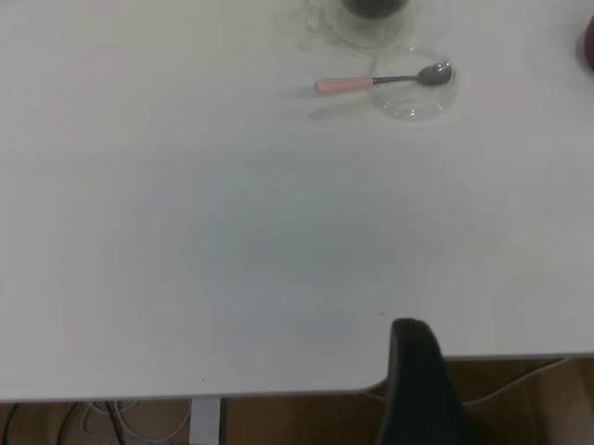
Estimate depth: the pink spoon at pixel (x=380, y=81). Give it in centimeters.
I'd estimate 56.8 cm.

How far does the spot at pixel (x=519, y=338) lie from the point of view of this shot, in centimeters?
Close to 46.3 cm.

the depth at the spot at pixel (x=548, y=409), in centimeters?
Around 122.5 cm.

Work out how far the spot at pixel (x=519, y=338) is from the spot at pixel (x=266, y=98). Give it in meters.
I'd say 0.322 m.

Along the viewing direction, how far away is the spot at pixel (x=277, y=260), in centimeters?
Roughly 49.8 cm.

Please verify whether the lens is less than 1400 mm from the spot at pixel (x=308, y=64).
Yes

